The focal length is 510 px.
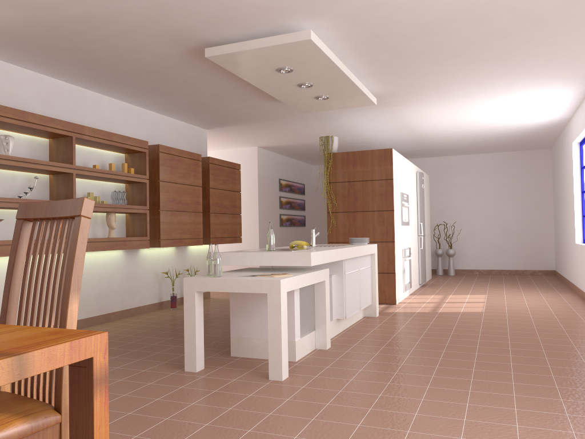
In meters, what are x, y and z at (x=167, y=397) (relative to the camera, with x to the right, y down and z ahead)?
(-0.73, 1.04, 2.95)

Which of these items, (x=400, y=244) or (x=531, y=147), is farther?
(x=531, y=147)

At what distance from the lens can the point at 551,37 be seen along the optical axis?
4141mm

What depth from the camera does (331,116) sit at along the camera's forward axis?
6825 millimetres

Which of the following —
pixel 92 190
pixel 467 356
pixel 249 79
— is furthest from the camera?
pixel 92 190

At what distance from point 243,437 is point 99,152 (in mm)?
3957

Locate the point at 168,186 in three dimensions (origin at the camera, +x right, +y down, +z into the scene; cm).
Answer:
(-147, -39, 603)

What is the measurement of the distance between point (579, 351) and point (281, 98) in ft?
11.7

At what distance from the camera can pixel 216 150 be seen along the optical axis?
9.40m

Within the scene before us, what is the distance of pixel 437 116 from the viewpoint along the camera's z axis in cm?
695

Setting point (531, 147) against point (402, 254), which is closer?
point (402, 254)

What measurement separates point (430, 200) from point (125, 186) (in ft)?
23.2

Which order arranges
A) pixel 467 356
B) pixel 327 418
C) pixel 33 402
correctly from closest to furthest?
pixel 33 402 < pixel 327 418 < pixel 467 356

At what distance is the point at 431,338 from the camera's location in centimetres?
443

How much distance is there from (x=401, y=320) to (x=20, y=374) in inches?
187

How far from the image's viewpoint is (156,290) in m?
6.34

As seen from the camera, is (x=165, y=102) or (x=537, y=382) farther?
(x=165, y=102)

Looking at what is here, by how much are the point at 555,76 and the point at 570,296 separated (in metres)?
3.21

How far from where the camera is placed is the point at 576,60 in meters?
4.72

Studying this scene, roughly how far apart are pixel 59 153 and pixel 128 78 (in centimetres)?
99

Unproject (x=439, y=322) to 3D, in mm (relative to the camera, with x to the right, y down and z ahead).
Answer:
(1499, 1049, 5183)

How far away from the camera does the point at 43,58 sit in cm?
440

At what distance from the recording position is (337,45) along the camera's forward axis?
423 centimetres
